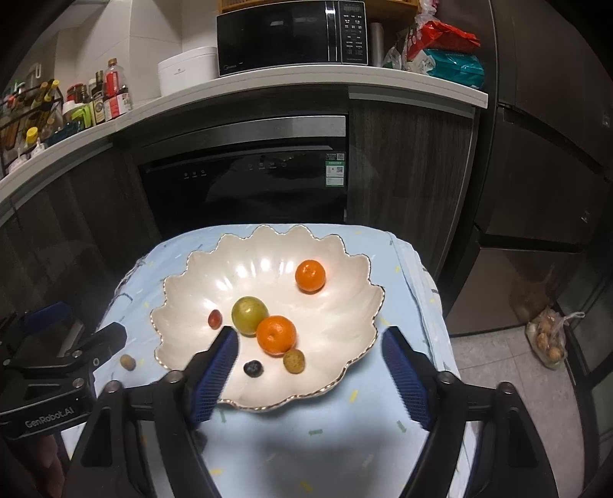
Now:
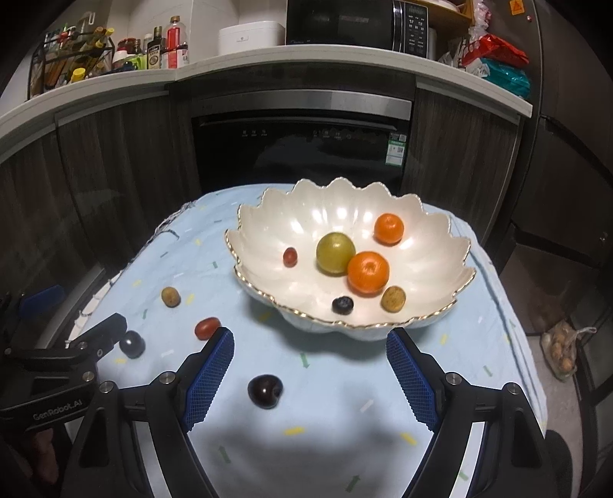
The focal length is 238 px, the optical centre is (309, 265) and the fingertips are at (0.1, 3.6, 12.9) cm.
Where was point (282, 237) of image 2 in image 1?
[208, 298]
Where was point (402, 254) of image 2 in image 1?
[321, 303]
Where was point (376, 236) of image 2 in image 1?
[298, 285]
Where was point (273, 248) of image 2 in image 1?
[199, 313]
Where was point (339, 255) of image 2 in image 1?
[250, 319]
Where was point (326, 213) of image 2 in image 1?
[253, 264]
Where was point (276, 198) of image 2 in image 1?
[200, 260]
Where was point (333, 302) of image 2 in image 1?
[244, 366]
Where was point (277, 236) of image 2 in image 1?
[204, 299]
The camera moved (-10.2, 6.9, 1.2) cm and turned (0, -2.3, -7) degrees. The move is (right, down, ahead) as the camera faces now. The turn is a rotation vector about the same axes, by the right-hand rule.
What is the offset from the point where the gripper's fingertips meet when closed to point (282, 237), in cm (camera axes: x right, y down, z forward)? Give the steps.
Match in image 1: (208, 298)
Lens distortion: too large to triangulate
Depth by eye: about 32.5 cm
Right of the camera = (x - centre x) * depth / focal length = (282 - 309) * 32.5 / 238 = -3.7 cm
Down from the camera = (y - centre y) * depth / focal length = (237 - 265) * 32.5 / 238 = -3.8 cm
Offset = (right, down, depth) - fingertips = (-3.7, -3.8, 32.5) - (0.1, 3.6, 12.9) = (-3.8, -7.4, 19.6) cm
Would closing now pinch that exact spot? no
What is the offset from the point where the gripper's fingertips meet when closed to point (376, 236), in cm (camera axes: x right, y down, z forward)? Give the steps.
Match in image 1: (298, 285)
Lens distortion: small
Without the rotation = (298, 285) rotated by (0, 2.3, 7) degrees = (305, 284)
Parallax in x = 305 - 376 = -71 px
Pixels from centre = 305 - 309 = -4 px
Depth = (focal length * move right - pixels from centre * move ahead) / parallax = (238 * (-10.2) - (-4) * 1.2) / (-71) = (-2427.6 - (-4.8)) / (-71) = -2422.8 / (-71) = 34.1 cm
Right of the camera: about 9.9 cm
Down from the camera: about -4.2 cm
Offset = (right, down, depth) - fingertips = (9.9, -4.2, 34.1) - (0.1, 3.6, 12.9) = (9.8, -7.8, 21.2) cm
Would closing now pinch that exact spot? no
